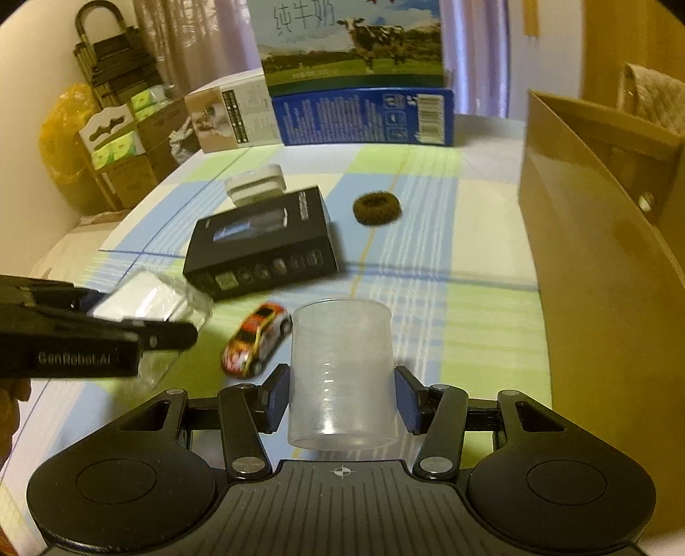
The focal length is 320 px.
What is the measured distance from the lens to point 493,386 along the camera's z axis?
183 millimetres

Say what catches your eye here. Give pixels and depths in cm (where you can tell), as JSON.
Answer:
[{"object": "toy car", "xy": [255, 338], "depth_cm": 21.5}, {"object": "slippery translucent plastic cup", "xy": [341, 377], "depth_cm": 12.6}, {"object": "hair tie", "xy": [376, 208]}]

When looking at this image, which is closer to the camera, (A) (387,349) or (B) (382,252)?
(A) (387,349)

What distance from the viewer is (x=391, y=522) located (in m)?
0.043

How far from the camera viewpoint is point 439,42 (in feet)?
1.005

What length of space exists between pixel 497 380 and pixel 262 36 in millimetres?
523

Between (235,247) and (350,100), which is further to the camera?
(350,100)

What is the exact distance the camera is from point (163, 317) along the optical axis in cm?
17.4

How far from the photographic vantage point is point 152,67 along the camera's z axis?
51.16 inches

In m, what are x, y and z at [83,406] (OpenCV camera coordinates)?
(-0.232, 0.099, 0.208)

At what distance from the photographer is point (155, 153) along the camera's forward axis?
3.138 feet

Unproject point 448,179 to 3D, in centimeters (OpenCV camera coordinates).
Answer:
(12.9, -14.0, 35.4)

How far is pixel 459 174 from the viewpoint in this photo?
1.176 feet

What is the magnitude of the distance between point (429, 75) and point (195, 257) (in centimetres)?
37.2

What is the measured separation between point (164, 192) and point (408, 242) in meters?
0.428

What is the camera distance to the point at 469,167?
0.369 meters

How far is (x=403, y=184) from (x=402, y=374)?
0.947 ft

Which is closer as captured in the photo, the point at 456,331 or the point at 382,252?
the point at 456,331
